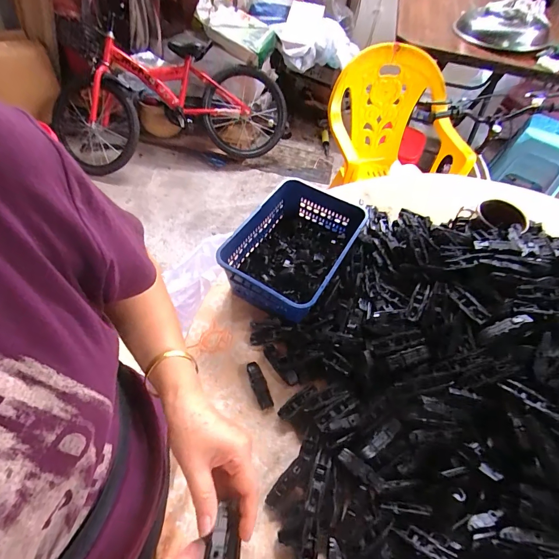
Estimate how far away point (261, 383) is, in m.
0.511
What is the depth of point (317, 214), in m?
0.566
